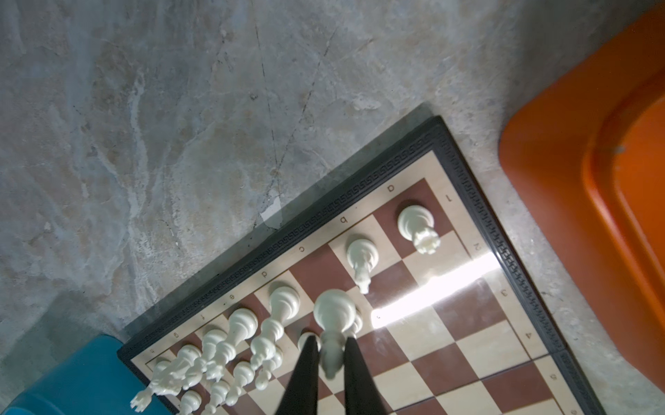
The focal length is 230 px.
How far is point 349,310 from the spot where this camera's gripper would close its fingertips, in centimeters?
1.8

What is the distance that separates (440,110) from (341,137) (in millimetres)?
54

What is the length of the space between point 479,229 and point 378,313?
0.242 ft

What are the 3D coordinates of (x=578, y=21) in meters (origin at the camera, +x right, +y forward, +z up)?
(0.113, 0.105, 0.081)

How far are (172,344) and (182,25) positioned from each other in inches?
7.96

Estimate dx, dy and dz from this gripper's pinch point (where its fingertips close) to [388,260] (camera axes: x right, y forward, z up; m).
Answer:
(0.036, 0.041, 0.025)

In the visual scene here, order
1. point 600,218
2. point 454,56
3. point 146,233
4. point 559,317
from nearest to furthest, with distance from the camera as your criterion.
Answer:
point 600,218 → point 454,56 → point 559,317 → point 146,233

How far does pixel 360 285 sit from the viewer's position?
111 mm

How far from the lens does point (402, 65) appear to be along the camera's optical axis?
0.119 meters

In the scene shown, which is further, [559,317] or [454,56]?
[559,317]

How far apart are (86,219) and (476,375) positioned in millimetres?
293

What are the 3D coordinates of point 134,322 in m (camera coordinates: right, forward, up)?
(-0.167, 0.201, -0.088)

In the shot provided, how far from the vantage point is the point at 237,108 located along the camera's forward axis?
13.7 centimetres

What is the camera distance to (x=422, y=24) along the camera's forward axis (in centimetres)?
11.3

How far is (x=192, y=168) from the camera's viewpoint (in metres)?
0.152

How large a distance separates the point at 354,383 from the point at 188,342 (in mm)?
162

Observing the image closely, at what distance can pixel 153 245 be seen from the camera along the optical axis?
17.4cm

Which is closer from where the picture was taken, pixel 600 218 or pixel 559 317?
pixel 600 218

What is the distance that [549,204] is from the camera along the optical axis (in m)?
0.104

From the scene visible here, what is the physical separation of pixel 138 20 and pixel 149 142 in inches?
2.46

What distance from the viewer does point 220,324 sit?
16.7cm

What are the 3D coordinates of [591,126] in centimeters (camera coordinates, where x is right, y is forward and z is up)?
(8.4, 7.4, 2.6)

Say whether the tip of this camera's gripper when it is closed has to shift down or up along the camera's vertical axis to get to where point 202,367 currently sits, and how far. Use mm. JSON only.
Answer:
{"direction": "down", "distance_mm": 40}

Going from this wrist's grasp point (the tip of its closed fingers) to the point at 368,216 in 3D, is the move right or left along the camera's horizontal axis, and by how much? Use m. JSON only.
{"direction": "right", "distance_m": 0.023}

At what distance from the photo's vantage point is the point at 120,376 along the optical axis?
19.6 cm

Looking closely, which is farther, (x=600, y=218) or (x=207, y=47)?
(x=207, y=47)

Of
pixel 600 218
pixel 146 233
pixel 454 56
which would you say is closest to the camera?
pixel 600 218
